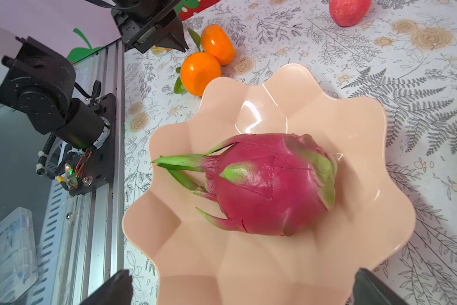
In the OpenGL convention, where the camera looks down the negative z axis, which object has the more negative z value, the magenta dragon fruit near (269,185) or the red-pink fruit near (349,1)?
the red-pink fruit
Could the gripper sweep through the whole left half of the photo and hit the red-pink fruit near (349,1)?
no
Coming at the magenta dragon fruit near (269,185) from the same side as the red-pink fruit near (349,1): is that the right or left in the camera image?
right
